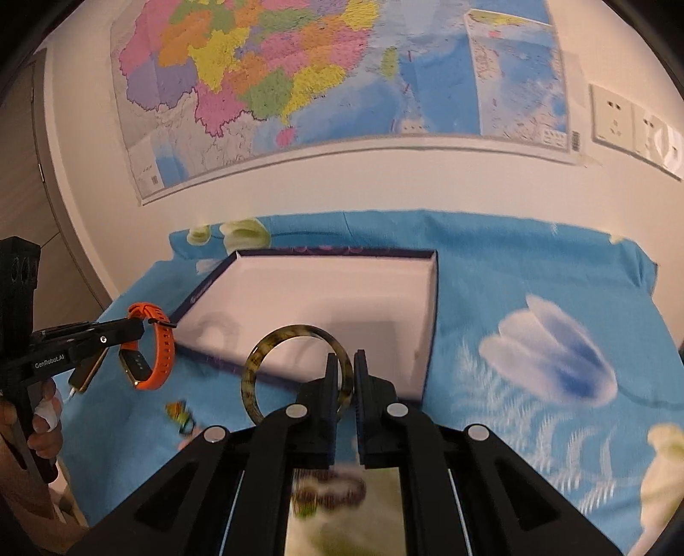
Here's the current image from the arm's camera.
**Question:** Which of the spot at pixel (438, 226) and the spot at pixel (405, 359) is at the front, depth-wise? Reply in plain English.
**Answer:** Closer: the spot at pixel (405, 359)

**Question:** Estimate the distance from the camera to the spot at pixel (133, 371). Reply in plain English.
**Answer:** The camera is 0.144 meters from the spot at pixel (133, 371).

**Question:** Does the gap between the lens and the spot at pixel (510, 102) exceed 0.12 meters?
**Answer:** yes

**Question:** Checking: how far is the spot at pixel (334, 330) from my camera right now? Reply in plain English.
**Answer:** It's 0.261 meters away.

